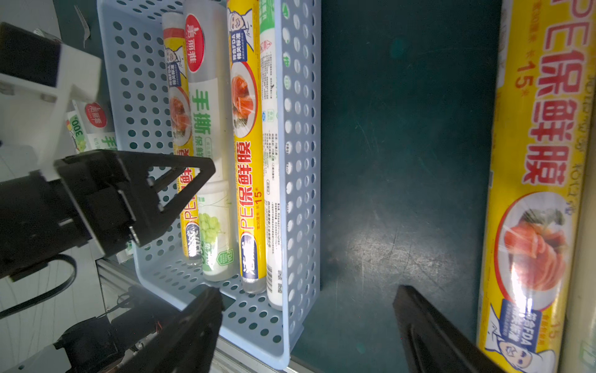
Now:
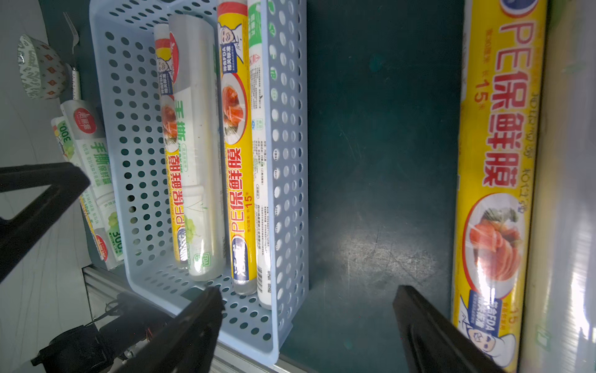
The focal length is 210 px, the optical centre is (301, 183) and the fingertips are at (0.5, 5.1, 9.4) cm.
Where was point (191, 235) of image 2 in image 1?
[203, 232]
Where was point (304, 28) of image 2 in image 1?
[319, 12]
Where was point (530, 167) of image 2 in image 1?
[582, 162]
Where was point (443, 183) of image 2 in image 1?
[471, 180]
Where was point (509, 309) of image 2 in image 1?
[550, 322]
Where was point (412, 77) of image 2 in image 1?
[438, 63]
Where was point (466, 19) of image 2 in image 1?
out of view
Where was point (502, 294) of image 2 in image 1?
[542, 305]
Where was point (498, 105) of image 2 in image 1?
[546, 90]
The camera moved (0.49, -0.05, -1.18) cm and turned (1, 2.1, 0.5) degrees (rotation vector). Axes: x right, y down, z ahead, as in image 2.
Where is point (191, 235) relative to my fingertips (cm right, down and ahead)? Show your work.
Same point in image 1: (203, 232)
Lens distortion: small
Corrected for the turn = (203, 232) rotated by (-1, -2.1, -0.5) degrees = (193, 238)
Disparity in y = 238 − 235 = 3 px, too small to triangulate
Depth by eye ≈ 27.4 cm
Right of the camera ≈ -14.4 cm
Down from the camera ≈ 6.4 cm
From the fingertips = (right, down, depth) − fingertips = (-14.4, 6.4, 27.4) − (0.5, 5.1, 9.4) = (-14.9, 1.3, 18.0) cm
Between the fingers? no
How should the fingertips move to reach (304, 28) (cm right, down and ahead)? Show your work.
Same point in image 1: (319, 12)
Lens distortion: small
Corrected for the turn = (319, 12) rotated by (-1, -2.1, -0.5) degrees = (310, 18)
Disparity in y = 18 − 28 = -10 px
Pixels from centre = 18 − 183 = -165 px
Depth = (focal length × move down − pixels from centre × move ahead) ÷ disparity = (210 × (-0.05) − (-165) × (-1.18)) ÷ (-10) = (-10.5 − 194.7) ÷ (-10) = -205.2 ÷ (-10) = 20.5 cm
Right of the camera ≈ 0.3 cm
Down from the camera ≈ -14.1 cm
From the fingertips = (right, down, depth) − fingertips = (0.3, -14.1, 20.5) − (0.5, 5.1, 9.4) = (-0.2, -19.2, 11.1) cm
Between the fingers? no
